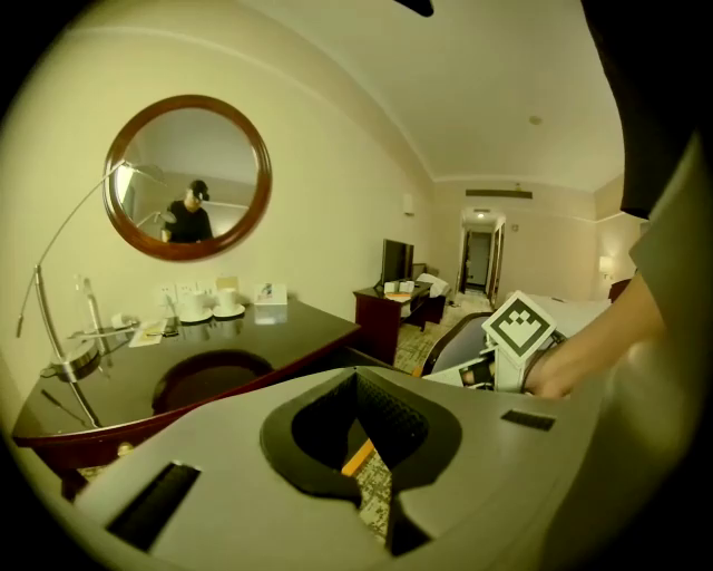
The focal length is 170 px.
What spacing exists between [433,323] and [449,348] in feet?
6.28

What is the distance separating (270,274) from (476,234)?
5.37 meters

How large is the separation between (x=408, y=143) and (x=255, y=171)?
2.41 metres

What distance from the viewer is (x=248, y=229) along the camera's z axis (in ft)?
2.47

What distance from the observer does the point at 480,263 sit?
417.6 cm

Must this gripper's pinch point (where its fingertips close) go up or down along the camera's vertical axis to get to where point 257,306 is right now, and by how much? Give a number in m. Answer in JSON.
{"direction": "down", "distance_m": 0.054}

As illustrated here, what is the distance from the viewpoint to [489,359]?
0.15 metres

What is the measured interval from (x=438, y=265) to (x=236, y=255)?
11.765 ft

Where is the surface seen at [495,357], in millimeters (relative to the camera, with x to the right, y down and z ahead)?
(159, 80, 145)

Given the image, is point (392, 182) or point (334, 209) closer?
point (334, 209)

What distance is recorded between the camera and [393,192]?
1.85 m

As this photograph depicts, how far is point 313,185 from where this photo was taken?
39.55 inches

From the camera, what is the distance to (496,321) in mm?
158

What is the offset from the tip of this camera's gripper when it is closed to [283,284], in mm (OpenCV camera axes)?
(-352, -53, 719)

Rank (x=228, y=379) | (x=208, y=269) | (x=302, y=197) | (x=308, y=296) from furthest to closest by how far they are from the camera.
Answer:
(x=308, y=296) → (x=302, y=197) → (x=208, y=269) → (x=228, y=379)

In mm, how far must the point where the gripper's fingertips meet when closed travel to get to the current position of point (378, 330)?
1366

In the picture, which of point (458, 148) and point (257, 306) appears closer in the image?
point (257, 306)

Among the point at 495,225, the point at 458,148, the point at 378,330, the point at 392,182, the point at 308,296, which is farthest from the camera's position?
the point at 495,225

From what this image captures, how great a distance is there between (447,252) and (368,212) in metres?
2.56

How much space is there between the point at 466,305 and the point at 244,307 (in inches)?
164.68

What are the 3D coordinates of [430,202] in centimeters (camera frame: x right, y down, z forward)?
(162.8, -168.8, 307.4)

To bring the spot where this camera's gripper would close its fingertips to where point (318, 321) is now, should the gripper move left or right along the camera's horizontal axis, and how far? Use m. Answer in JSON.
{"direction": "left", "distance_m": 0.145}

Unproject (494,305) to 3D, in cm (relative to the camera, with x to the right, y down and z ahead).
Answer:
(312.5, 44.3, 303.7)

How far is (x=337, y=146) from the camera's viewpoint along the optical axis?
3.539 ft

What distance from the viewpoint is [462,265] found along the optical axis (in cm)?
429.9

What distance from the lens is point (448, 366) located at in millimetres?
773

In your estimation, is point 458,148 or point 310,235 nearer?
point 310,235
